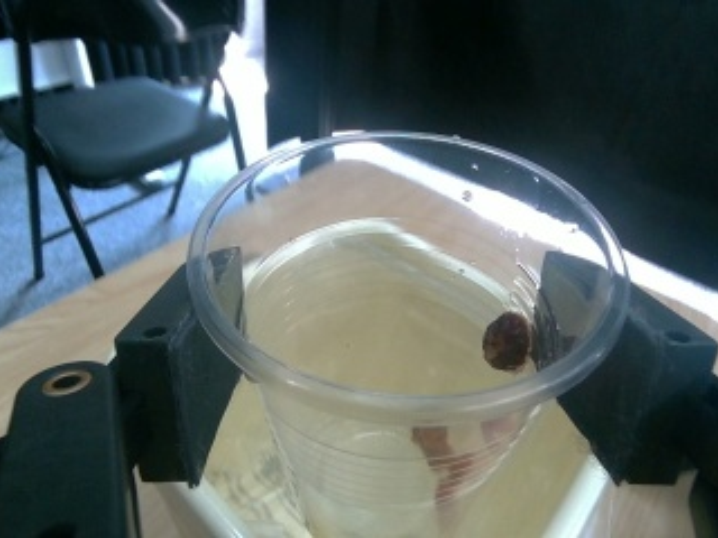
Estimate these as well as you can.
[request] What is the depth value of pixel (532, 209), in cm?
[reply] 10.7 centimeters.
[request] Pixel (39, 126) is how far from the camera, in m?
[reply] 0.950 meters.
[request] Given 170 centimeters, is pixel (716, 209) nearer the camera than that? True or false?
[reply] True.
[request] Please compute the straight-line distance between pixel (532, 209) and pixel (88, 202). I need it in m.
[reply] 1.680 meters.
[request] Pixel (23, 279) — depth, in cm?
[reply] 125.2 centimeters.
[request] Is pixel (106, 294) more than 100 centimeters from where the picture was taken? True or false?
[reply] False.
